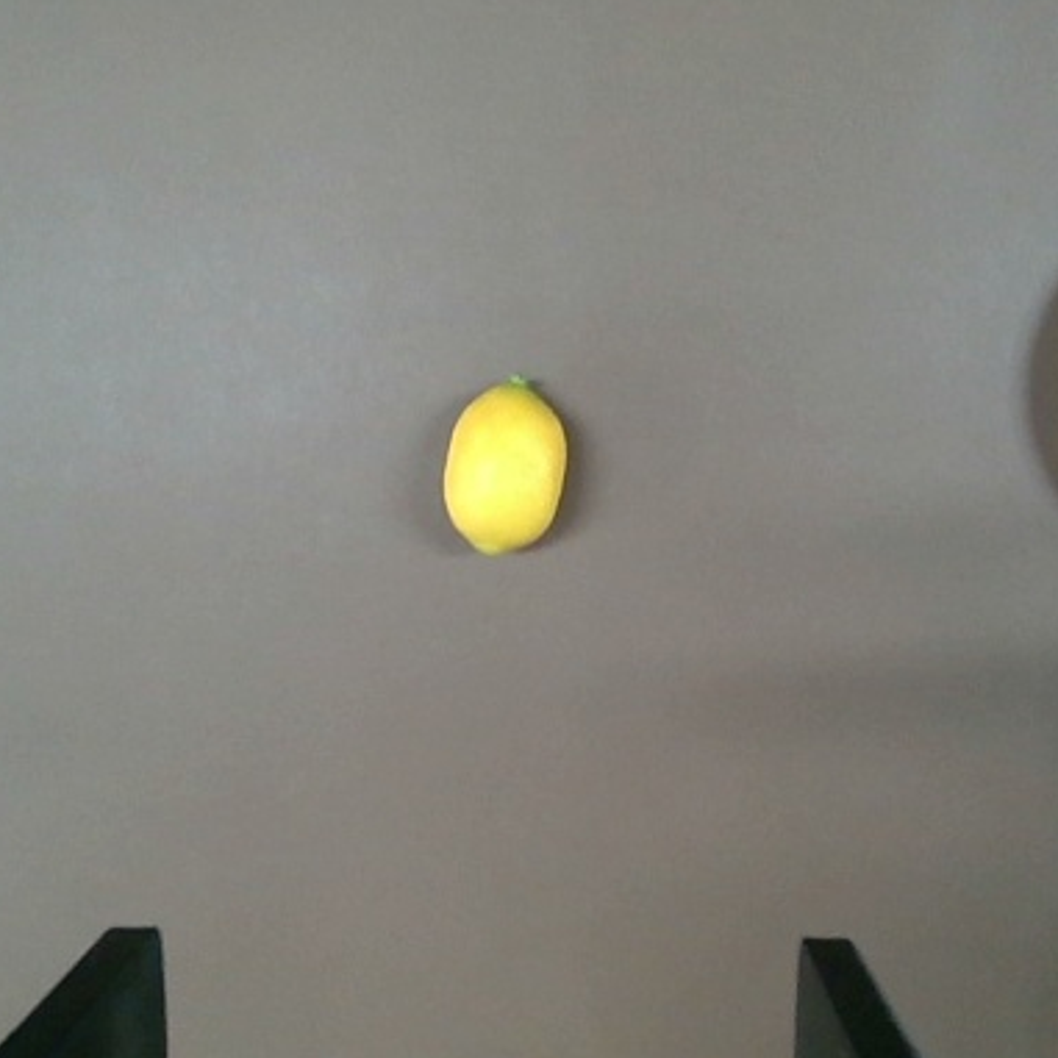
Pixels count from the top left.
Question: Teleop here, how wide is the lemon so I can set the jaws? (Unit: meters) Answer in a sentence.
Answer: Edge to edge, the lemon spans 0.06 metres.

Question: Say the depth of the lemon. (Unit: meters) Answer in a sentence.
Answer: The z-distance from the camera to the lemon is 0.54 metres.

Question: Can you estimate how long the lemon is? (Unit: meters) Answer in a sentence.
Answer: Physically, the lemon is about 0.09 metres in length.

